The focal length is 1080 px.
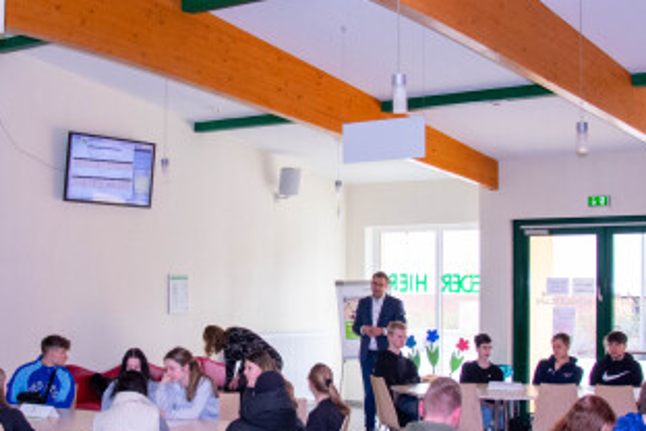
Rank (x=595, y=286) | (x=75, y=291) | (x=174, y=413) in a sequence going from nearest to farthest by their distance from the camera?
(x=174, y=413), (x=75, y=291), (x=595, y=286)

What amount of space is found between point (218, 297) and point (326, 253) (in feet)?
7.94

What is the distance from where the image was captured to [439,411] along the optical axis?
4184 mm

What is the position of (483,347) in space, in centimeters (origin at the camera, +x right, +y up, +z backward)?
(146, -121, -993)

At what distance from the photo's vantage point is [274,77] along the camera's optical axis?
9205mm

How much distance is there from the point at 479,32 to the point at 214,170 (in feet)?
19.9

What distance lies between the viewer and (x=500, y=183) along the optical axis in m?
13.2

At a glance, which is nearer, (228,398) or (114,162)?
(228,398)

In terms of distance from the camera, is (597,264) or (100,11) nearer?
(100,11)

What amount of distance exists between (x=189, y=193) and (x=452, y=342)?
426 centimetres

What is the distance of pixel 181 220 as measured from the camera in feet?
39.4

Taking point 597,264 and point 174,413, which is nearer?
point 174,413

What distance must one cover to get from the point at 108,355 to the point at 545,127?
5122 mm

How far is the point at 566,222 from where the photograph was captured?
12747mm

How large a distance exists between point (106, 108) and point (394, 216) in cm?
477

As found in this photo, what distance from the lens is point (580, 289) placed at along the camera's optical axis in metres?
12.7

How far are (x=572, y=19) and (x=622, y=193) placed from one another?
475 centimetres

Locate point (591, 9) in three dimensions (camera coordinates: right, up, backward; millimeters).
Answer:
(1886, 1449, -7816)

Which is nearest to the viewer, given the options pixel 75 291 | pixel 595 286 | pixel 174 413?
pixel 174 413

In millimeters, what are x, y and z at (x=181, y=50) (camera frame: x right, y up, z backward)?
(-1082, 1247, -8207)

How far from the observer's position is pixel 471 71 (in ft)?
31.6

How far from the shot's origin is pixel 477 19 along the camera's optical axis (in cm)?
689

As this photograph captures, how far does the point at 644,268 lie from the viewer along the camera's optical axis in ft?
40.6
